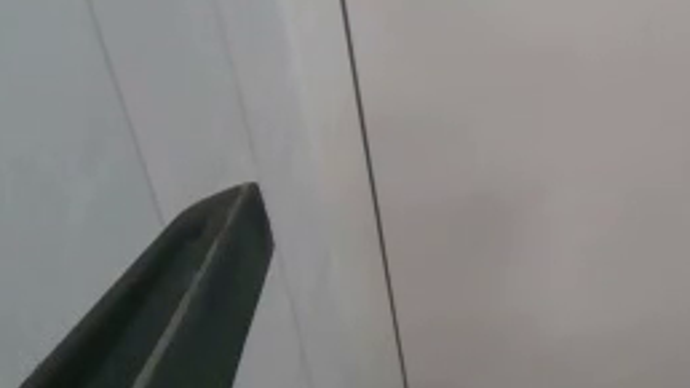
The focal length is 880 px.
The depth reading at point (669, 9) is 17.1 inches.
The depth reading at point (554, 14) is 17.5 inches.
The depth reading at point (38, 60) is 10.2 inches.
